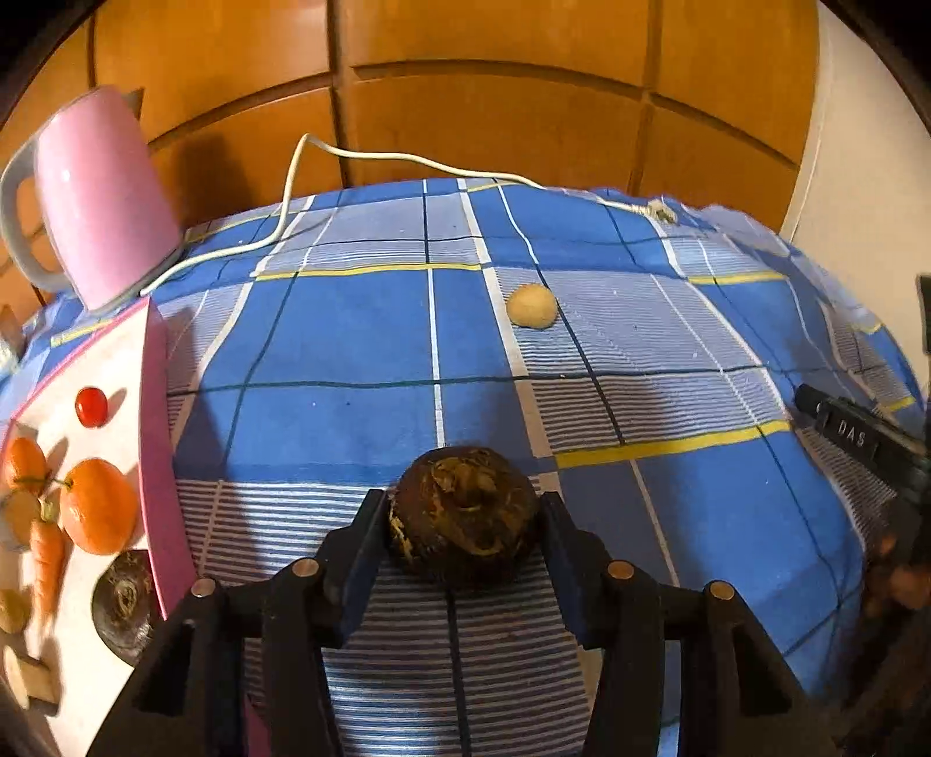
In reality, the small yellow fruit at (x=531, y=303) is 2.8 cm wide.
From the look of it, the small yellow fruit at (x=531, y=303) is 17.8 cm from the camera.
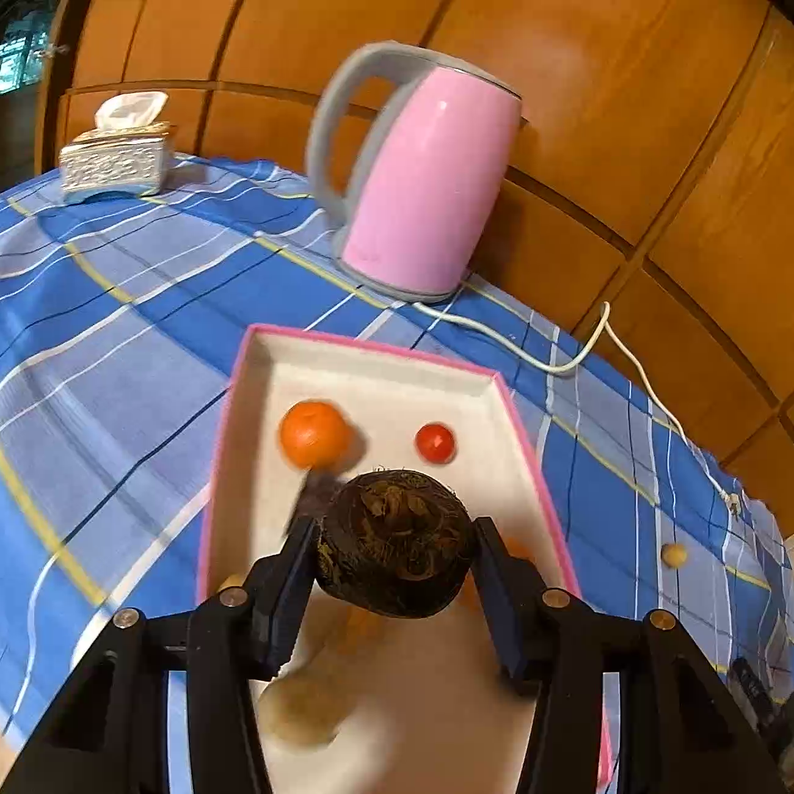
From the look of it, the cherry tomato is 22.4 cm from the camera.
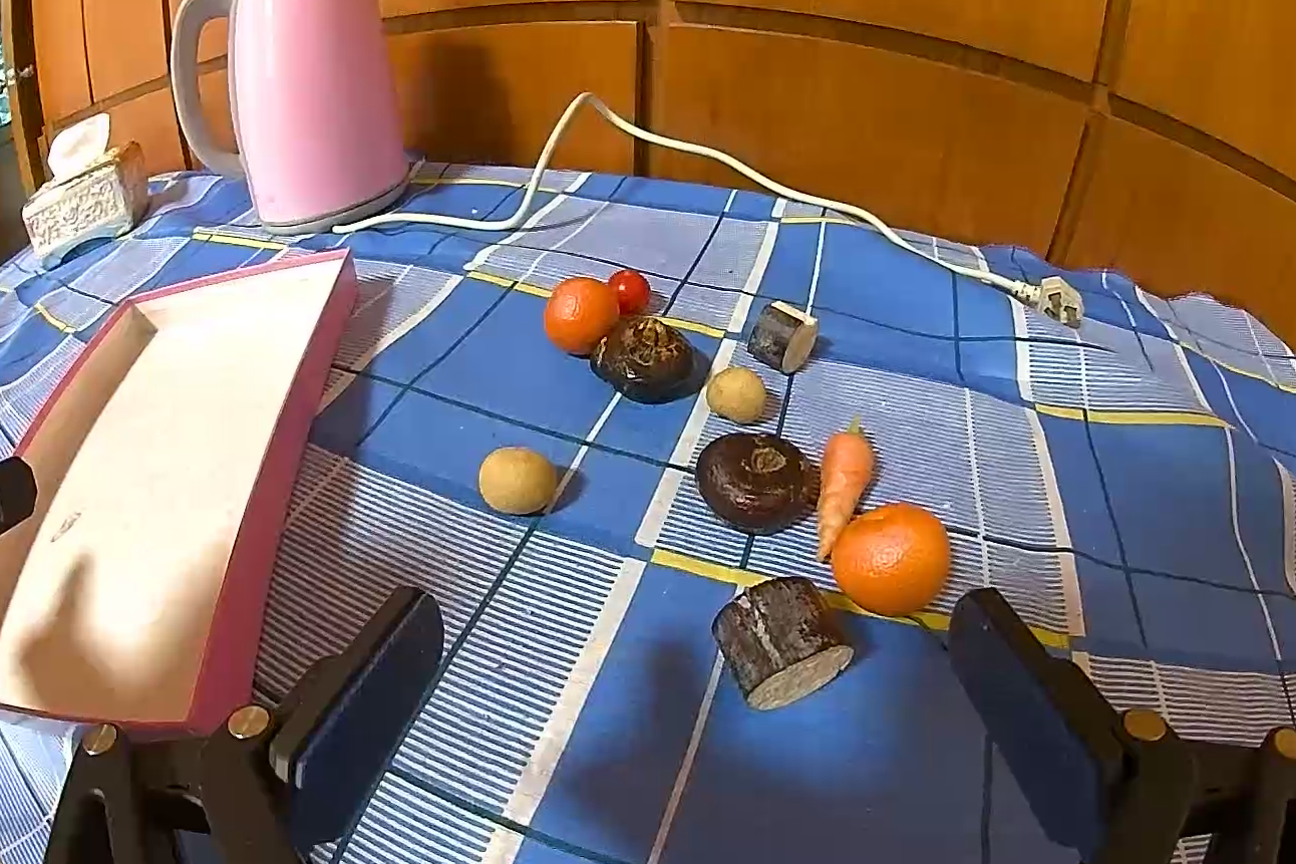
From the look of it, the small yellow fruit at (x=516, y=479) is 21.6 cm from the camera.
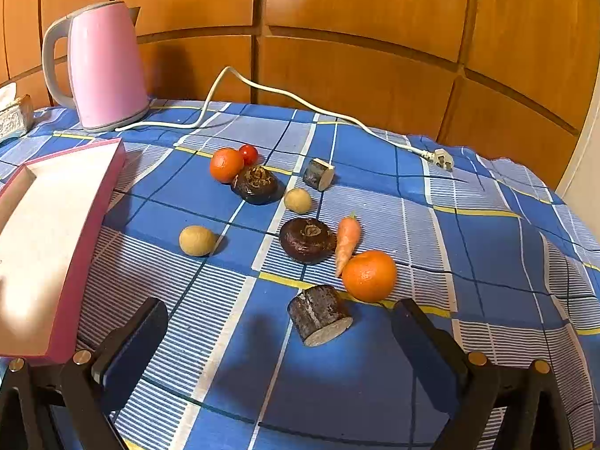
From the look of it, the pink kettle is 34.5 cm from the camera.
